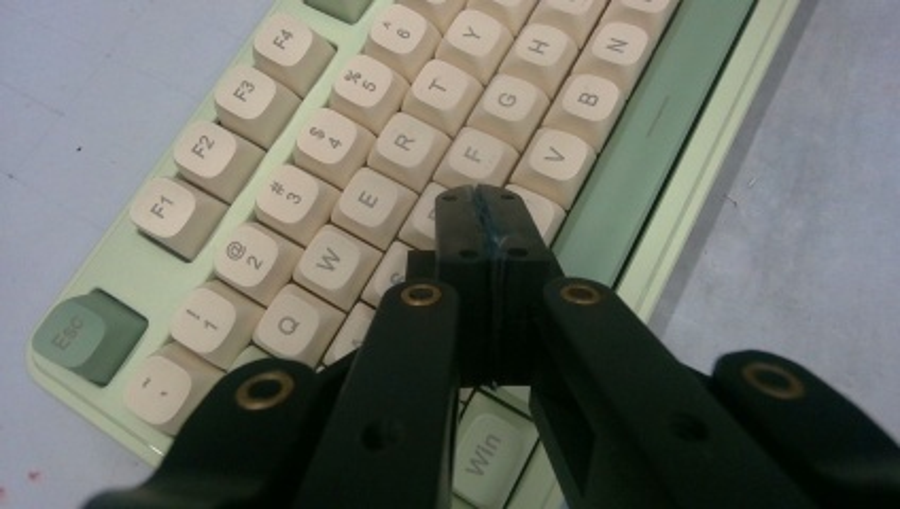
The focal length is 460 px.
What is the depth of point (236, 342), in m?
0.11
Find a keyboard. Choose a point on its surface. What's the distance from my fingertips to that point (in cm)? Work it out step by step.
Where the fingertips would meet: pixel (470, 235), depth ~ 10.8 cm
Keyboard: pixel (385, 100), depth ~ 12.7 cm
Forward = object depth - fingertip depth = 12.7 - 10.8 = 1.9 cm
Right of the fingertips ~ -2.3 cm
Down from the fingertips ~ -3.8 cm
Straight-line distance = sqrt(forward**2 + right**2 + down**2) = sqrt(1.9**2 + (-2.3)**2 + (-3.8)**2) = 4.8 cm
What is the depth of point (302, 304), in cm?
11.4
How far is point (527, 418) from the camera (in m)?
0.11
